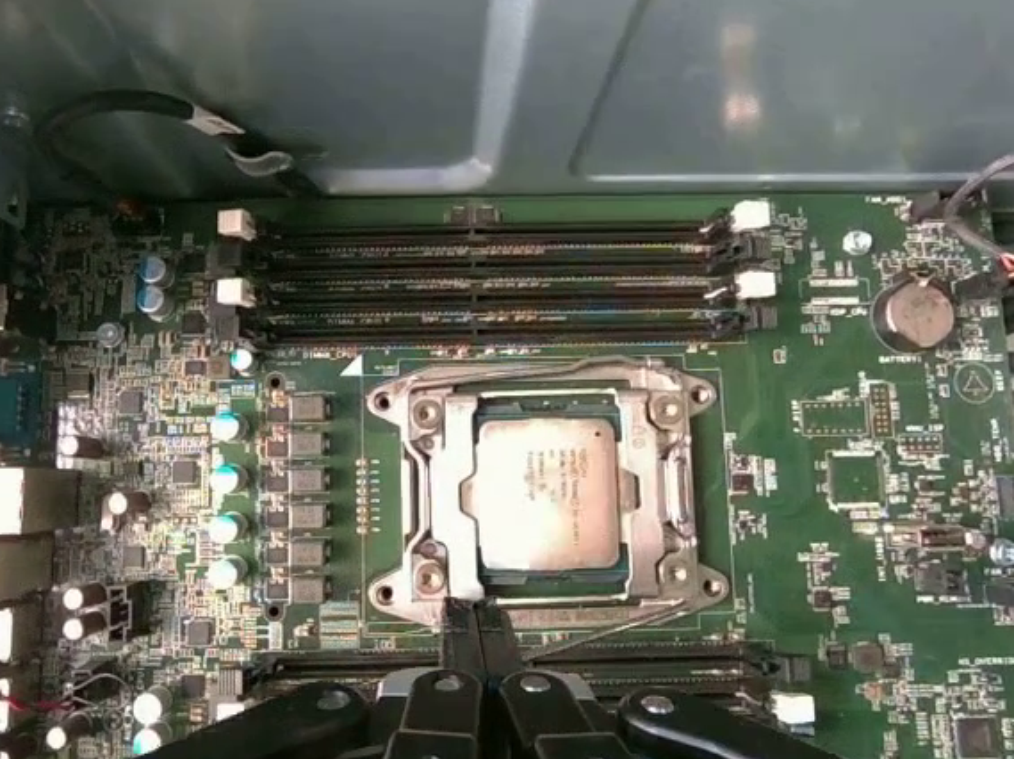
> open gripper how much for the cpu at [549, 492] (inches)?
1.7
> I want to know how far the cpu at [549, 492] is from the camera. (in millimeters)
203
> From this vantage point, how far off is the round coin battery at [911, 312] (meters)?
0.211
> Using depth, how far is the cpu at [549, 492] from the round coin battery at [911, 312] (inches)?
4.9
